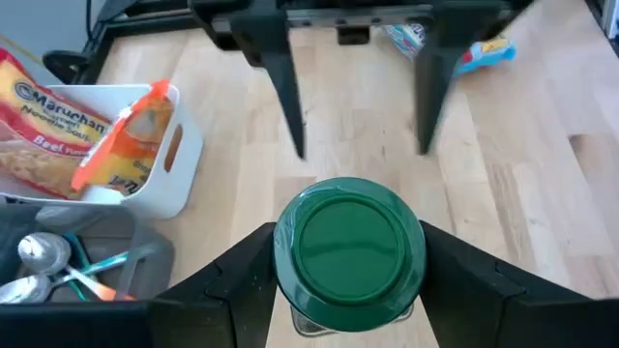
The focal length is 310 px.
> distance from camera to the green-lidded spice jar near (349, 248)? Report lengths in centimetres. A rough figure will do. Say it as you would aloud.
nine centimetres
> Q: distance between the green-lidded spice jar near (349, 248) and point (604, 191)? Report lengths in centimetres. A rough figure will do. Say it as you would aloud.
thirty-six centimetres
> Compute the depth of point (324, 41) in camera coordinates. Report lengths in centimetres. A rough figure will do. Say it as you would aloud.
forty-six centimetres
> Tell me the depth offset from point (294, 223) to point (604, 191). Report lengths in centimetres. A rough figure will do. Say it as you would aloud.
twenty-two centimetres
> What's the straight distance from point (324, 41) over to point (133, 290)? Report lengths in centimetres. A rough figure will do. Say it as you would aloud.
thirty-nine centimetres
